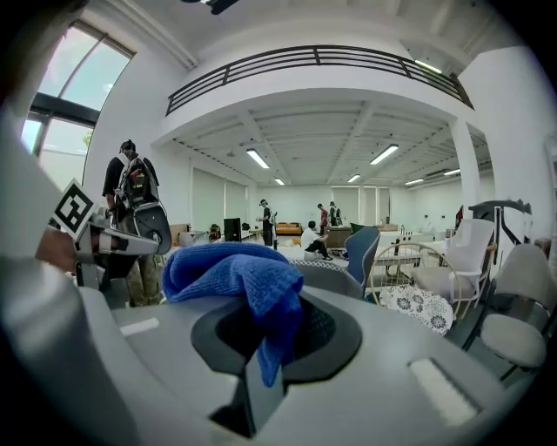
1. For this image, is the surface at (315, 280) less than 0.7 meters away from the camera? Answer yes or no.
yes
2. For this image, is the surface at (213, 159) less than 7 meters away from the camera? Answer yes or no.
yes
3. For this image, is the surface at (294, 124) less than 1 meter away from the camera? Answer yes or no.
no
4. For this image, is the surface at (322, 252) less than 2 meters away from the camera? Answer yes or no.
no
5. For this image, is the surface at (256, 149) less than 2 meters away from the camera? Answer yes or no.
no
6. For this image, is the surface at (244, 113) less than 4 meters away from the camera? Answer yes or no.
yes
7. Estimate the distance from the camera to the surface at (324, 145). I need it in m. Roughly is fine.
around 2.9 meters
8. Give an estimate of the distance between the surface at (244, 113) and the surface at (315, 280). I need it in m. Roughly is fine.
around 2.3 meters
